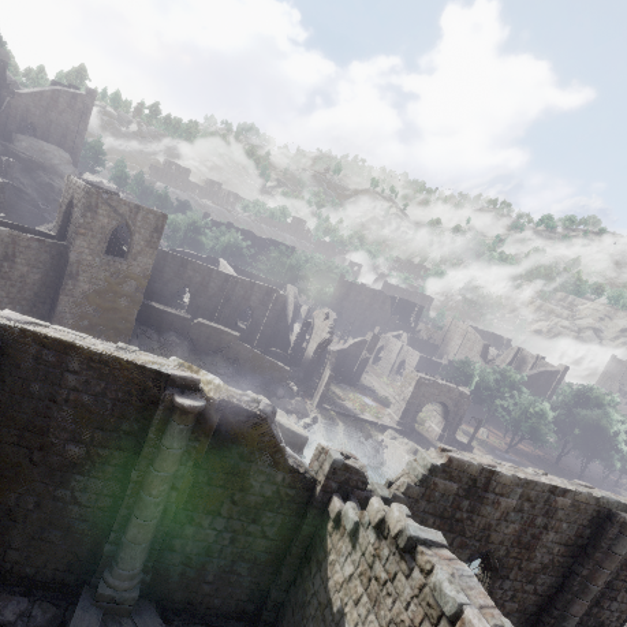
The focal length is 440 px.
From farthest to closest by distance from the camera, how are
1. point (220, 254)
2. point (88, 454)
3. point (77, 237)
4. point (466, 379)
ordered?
point (220, 254), point (466, 379), point (77, 237), point (88, 454)

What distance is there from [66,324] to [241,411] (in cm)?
2597

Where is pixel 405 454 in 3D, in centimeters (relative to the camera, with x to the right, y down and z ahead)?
(877, 1390, 4286)

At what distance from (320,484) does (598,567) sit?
10.4 meters

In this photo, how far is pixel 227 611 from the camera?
39.2 feet

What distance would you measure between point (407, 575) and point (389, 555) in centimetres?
67

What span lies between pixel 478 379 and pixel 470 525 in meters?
44.3

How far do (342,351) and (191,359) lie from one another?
75.4 ft

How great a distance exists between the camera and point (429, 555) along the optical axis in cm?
781

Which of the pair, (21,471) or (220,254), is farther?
(220,254)

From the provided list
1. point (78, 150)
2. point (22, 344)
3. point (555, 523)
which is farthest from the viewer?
point (78, 150)

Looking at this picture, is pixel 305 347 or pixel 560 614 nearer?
pixel 560 614

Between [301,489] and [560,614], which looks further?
[560,614]

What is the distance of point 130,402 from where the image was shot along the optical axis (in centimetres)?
987

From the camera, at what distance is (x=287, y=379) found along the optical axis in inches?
1688

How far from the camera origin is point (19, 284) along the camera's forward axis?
29.1 m

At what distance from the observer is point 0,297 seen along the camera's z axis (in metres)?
28.6

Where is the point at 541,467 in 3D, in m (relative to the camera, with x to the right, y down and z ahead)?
(30.39, 21.00, 60.25)

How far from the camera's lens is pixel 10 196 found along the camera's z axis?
49647 millimetres

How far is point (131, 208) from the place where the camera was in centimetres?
3122

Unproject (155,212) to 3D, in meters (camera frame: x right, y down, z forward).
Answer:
(-12.02, -7.49, 32.45)

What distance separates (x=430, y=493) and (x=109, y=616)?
30.0ft

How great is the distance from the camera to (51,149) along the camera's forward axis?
59.2 m
